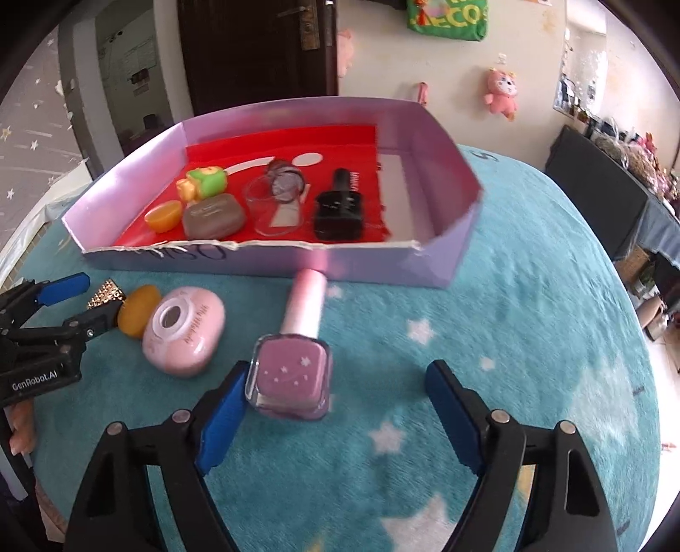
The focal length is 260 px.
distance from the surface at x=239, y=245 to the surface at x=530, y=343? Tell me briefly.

The real-world distance between the surface at x=239, y=245 and the surface at x=530, y=343 is approximately 17.0 cm.

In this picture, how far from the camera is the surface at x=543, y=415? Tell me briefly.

The camera sees the surface at x=543, y=415 at a depth of 9.5 cm.

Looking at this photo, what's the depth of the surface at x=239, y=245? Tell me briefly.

The z-distance from the camera to the surface at x=239, y=245 is 12.0 cm.

